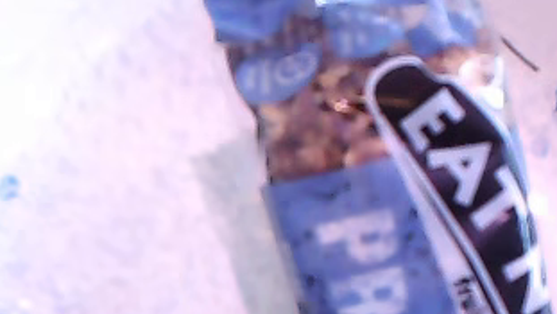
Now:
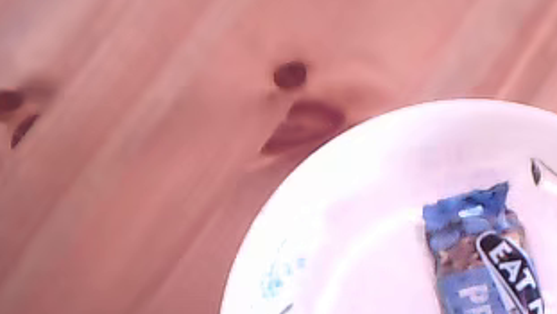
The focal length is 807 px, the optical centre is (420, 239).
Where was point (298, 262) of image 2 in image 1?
[2, 187]
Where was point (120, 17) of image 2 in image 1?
out of view
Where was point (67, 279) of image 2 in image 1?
out of view
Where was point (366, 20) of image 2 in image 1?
out of view
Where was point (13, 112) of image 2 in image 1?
out of view
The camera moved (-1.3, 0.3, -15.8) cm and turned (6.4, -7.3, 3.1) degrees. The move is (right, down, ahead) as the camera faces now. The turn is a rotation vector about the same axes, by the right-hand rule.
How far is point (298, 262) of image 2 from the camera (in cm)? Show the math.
Same point in image 1: (2, 187)
Lens distortion: small
Without the rotation = (2, 187) rotated by (-6.4, 7.3, -3.1) degrees = (125, 296)
Disparity in x = 125 - 298 = -173 px
Pixels from centre = 125 - 420 = -295 px
Depth = (focal length · move right - pixels from centre · move ahead) / disparity = (807 · (-1.3) - (-295) · (-15.8)) / (-173) = (-1049.1 - 4661) / (-173) = -5710.1 / (-173) = 33.0 cm
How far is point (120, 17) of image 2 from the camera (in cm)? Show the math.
Same point in image 1: out of view, so can't triangulate
Depth ≈ 38.4 cm
